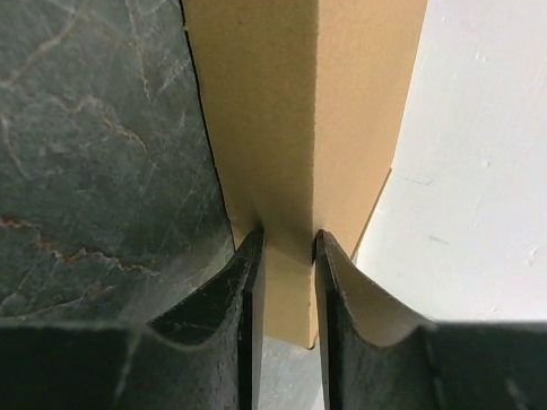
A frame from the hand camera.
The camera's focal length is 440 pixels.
Need depth of point x=353, y=70 from the camera. I need it in millimeters. A rough figure will do. 122 millimetres
how far point x=364, y=54 from point x=479, y=276
I need it in millimeters. A rough figure will do. 445 millimetres
Point x=271, y=348 closer than point x=220, y=76? no
I need to know which is nearer the camera, point x=353, y=331 or point x=363, y=43. point x=353, y=331
How much more distant than point x=364, y=54 is point x=479, y=276 in millimeters? A rough figure will do. 371 millimetres
